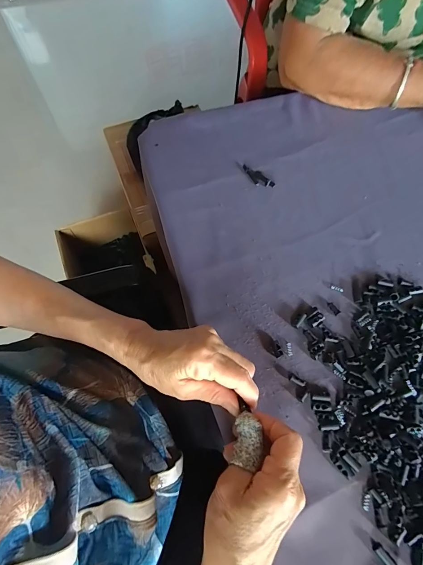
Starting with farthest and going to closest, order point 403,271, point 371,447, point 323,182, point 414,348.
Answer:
point 323,182, point 403,271, point 414,348, point 371,447

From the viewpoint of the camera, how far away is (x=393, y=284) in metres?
0.353

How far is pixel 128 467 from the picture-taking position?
263 millimetres

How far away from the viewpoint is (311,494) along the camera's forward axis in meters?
0.273

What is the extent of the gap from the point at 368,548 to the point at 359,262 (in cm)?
28.2

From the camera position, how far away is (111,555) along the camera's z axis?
241 millimetres

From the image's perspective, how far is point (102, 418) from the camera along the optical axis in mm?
277

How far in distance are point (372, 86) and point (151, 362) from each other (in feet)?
1.575

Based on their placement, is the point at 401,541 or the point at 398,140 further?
the point at 398,140

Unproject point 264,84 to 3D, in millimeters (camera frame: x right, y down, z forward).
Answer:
(105, -395, 621)

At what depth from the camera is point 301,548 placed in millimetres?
259

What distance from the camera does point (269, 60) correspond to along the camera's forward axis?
24.27 inches

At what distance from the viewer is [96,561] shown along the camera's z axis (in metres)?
0.235

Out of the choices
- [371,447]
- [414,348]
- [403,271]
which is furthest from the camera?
[403,271]

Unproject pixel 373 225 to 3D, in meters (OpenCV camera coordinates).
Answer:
(0.208, -0.072, 0.393)

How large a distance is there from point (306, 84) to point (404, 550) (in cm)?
57.5

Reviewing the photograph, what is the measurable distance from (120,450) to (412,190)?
18.65 inches

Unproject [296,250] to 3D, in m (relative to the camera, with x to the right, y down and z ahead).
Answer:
(0.104, -0.039, 0.374)

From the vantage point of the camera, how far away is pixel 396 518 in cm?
26.3

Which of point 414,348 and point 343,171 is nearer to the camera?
point 414,348

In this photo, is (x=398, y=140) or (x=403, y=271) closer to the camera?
(x=403, y=271)

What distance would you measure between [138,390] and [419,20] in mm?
678

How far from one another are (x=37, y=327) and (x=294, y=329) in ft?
0.870
